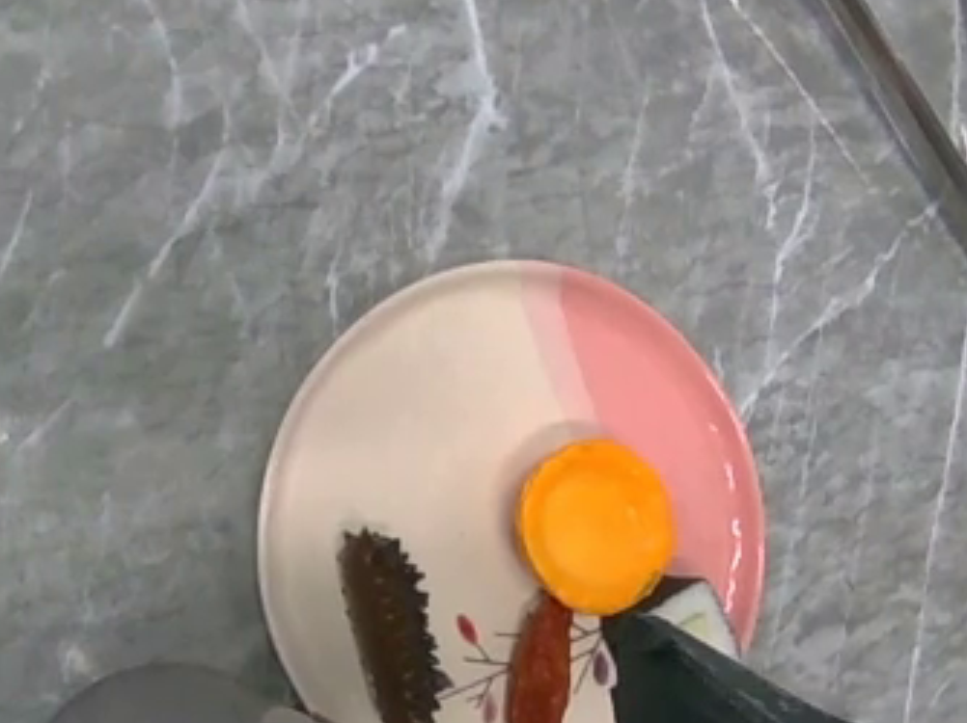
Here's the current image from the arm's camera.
Query: Along the gripper's pointing direction, how far is the fingertip plane from the plate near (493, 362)?
Result: 23.1 centimetres more.
Query: How much distance separates the camera from the food near (383, 585)?
Result: The camera is 39.2 centimetres from the food near (383, 585).
Query: What is the lateral distance, with direction, from the gripper tips to the food near (383, 585)?
Result: It's 2.2 centimetres right.
Query: Estimate the left/right move needed to align the gripper with the plate.
Result: 6.4 centimetres right, more or less.
